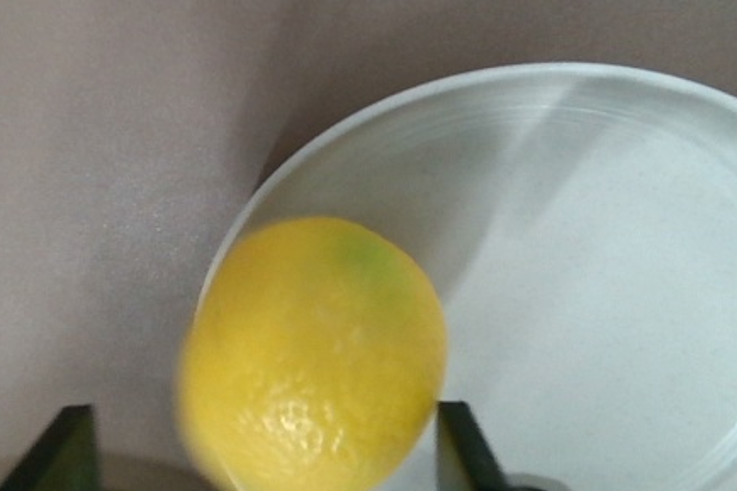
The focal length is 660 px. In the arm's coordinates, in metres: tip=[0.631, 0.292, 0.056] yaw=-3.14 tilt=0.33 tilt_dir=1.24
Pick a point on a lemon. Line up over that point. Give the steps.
Lemon: pixel (313, 362)
Where the gripper would land: (268, 418)
Offset right in the image ≈ 0.012 m
Offset up in the image ≈ 0.023 m
Image right, in the arm's axes = (cos(yaw), sin(yaw)) = (cos(-3.14), sin(-3.14)) = (-1.000, -0.002)
Image up, in the arm's axes = (-sin(yaw), cos(yaw)) = (0.002, -1.000)
Move = offset right × image right + offset up × image up = 0.012 × (-1.000, -0.002) + 0.023 × (0.002, -1.000) = (-0.012, -0.023) m
Target = tip + move = (0.631, 0.292) + (-0.012, -0.023) = (0.619, 0.269) m
Distance to move = √((-0.012)² + (-0.023)²) = 0.026 m
Already lined up (within 0.02 m)? 0.026 ≥ 0.02, so no
